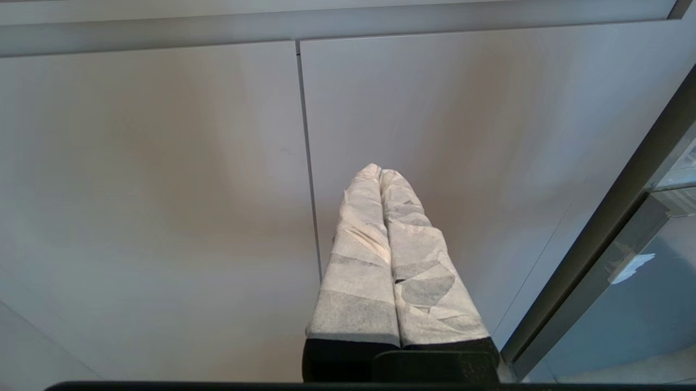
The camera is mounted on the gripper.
[request] Depth order question: does the spot at pixel [185, 243] come after the spot at pixel [147, 188] going away from the camera?
[reply] Yes
[request] Tell me how far into the scene the matte beige cabinet doors @ [162, 190] sits, measured from the camera. Report lengths in mm. Leave out the unit.
[reply] 467
[request] What is the depth value of the spot at pixel [455, 110]? Report lengths in mm. Leave out the unit.
[reply] 467
[request] I'm trying to figure out how much farther back the spot at pixel [657, 115] is than the spot at pixel [407, 47]. Any idea? Report lengths in mm. Leave out the unit.
[reply] 150
